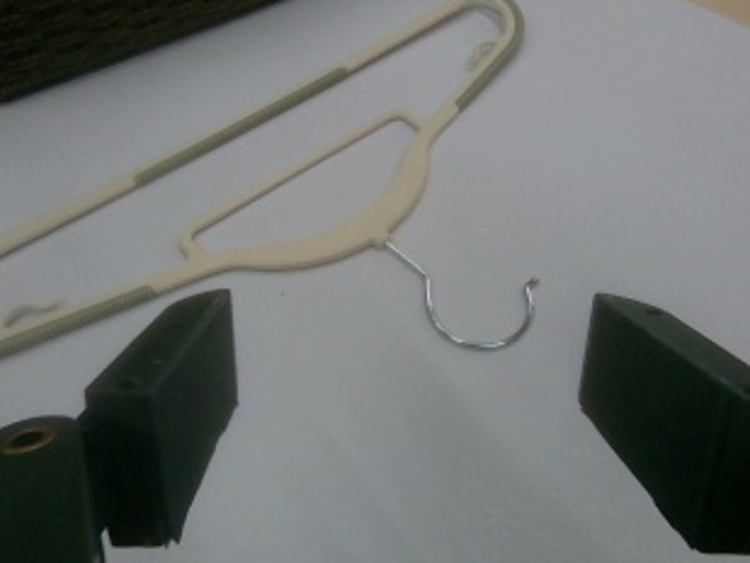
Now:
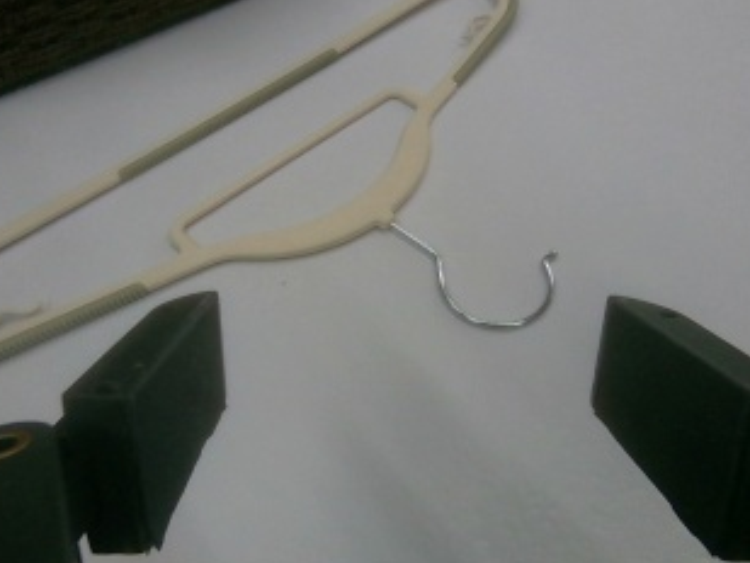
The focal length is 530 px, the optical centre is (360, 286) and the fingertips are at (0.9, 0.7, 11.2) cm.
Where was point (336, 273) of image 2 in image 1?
[331, 286]
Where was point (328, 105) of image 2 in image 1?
[335, 123]
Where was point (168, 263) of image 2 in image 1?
[176, 268]
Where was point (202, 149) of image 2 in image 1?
[214, 159]
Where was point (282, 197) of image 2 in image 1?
[286, 211]
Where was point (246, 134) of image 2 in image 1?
[256, 147]
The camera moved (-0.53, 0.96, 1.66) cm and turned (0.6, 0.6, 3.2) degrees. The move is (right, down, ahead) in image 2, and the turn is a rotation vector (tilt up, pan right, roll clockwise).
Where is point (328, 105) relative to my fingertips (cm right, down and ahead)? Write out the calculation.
In image 1: (335, 123)
Lens distortion: small
Corrected for the turn = (335, 123) rotated by (-0.6, -0.6, -3.2) degrees = (321, 131)
Disparity in y = 131 − 105 = 26 px
Pixels from centre = 131 − 286 = -155 px
Depth = (focal length × move down − pixels from centre × move ahead) ÷ disparity = (530 × 0.96 − (-155) × 1.66) ÷ 26 = (508.8 − (-257.3)) ÷ 26 = 766.1 ÷ 26 = 29.5 cm
Right of the camera = (x − centre x) × depth ÷ focal length = (328 − 360) × 29.5 ÷ 530 = -1.8 cm
Down from the camera = (y − centre y) × depth ÷ focal length = (105 − 286) × 29.5 ÷ 530 = -10.1 cm
Offset = (right, down, depth) − fingertips = (-1.8, -10.1, 29.5) − (0.9, 0.7, 11.2) = (-2.7, -10.8, 18.3) cm
Would the fingertips close on that exact spot? no
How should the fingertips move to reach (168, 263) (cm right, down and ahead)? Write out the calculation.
In image 1: (176, 268)
Lens distortion: small
Corrected for the turn = (176, 268) rotated by (-0.6, -0.6, -3.2) degrees = (169, 284)
Disparity in y = 284 − 263 = 21 px
Pixels from centre = 284 − 286 = -2 px
Depth = (focal length × move down − pixels from centre × move ahead) ÷ disparity = (530 × 0.96 − (-2) × 1.66) ÷ 21 = (508.8 − (-3.32)) ÷ 21 = 512.12 ÷ 21 = 24.4 cm
Right of the camera = (x − centre x) × depth ÷ focal length = (168 − 360) × 24.4 ÷ 530 = -8.8 cm
Down from the camera = (y − centre y) × depth ÷ focal length = (263 − 286) × 24.4 ÷ 530 = -1.1 cm
Offset = (right, down, depth) − fingertips = (-8.8, -1.1, 24.4) − (0.9, 0.7, 11.2) = (-9.7, -1.8, 13.2) cm
Would the fingertips close on that exact spot? no
